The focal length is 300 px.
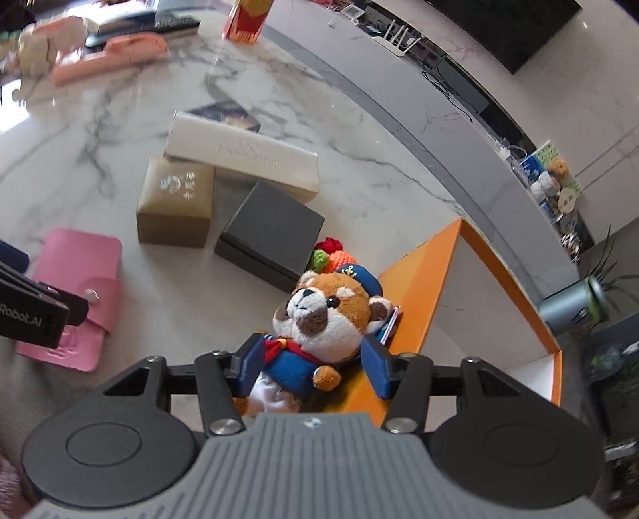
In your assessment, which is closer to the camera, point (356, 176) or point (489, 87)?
point (356, 176)

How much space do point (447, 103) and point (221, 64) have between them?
1324 millimetres

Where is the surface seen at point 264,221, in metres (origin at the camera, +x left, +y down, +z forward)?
(0.040, -0.038, 0.234)

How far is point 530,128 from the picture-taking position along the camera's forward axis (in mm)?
1226

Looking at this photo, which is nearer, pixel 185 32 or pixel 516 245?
pixel 185 32

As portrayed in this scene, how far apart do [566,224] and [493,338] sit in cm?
169.0

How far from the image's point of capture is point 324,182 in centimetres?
33.8

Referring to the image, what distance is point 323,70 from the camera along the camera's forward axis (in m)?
1.397

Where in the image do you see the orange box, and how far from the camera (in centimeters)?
(419,280), 20.5 centimeters

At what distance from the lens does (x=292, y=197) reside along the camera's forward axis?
11.10 inches

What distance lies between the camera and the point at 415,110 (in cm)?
137.3

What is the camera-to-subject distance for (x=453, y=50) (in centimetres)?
121.2

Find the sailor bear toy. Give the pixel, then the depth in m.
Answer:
[320, 319], 0.168 m

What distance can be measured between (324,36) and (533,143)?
1.362 m

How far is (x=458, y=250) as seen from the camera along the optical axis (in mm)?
247

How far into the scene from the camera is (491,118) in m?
1.377

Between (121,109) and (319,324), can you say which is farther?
(121,109)

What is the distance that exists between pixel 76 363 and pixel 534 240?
6.163 ft

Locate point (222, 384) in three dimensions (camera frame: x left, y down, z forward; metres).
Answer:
(0.024, 0.030, 0.072)
